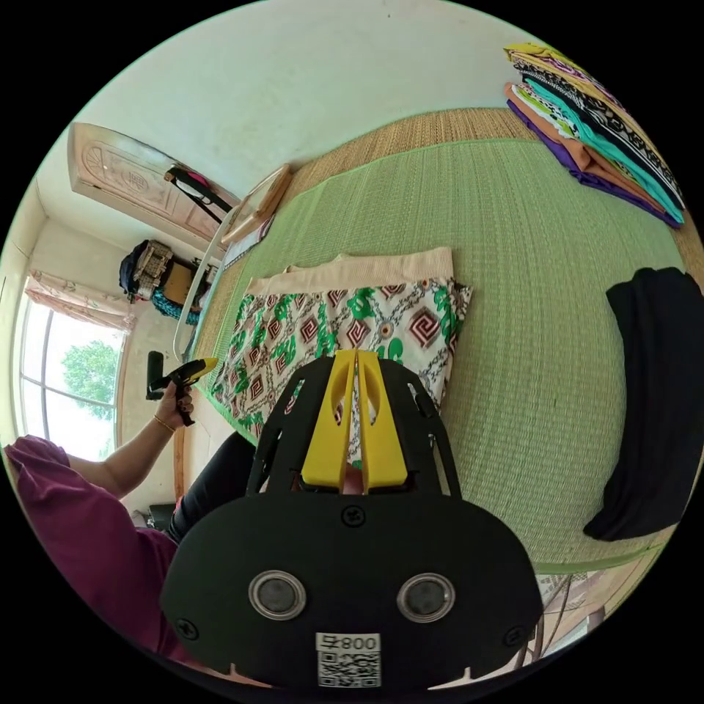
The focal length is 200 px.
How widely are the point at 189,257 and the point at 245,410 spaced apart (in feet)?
7.786

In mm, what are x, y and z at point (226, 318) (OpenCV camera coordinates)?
(-477, -147, 663)

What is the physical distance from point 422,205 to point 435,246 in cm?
11.7

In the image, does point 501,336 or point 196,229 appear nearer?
point 501,336

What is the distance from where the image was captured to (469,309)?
245 millimetres

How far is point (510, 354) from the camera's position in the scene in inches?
8.12

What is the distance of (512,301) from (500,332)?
0.159 feet

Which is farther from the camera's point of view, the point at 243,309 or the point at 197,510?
the point at 243,309

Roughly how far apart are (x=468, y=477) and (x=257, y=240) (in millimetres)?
919

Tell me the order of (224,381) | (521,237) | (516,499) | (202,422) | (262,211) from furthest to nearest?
(202,422)
(262,211)
(224,381)
(521,237)
(516,499)

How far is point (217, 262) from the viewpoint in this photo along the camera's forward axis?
1.771 meters

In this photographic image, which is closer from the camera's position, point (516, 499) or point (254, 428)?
point (516, 499)

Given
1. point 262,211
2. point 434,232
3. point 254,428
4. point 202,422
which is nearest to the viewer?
point 434,232

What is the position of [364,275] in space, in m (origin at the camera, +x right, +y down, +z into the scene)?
(0.014, -0.144, 0.340)

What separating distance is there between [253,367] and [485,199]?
23.91 inches

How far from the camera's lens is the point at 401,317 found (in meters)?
0.276

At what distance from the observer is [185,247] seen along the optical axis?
4.860 feet

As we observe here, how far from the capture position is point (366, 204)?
1.311 ft

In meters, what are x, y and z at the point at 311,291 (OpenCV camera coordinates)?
(-0.094, -0.140, 0.412)

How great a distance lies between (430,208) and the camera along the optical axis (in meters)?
0.311

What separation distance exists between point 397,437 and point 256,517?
5.3 centimetres

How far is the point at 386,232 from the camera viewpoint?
353 millimetres

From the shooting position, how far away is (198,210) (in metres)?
1.044
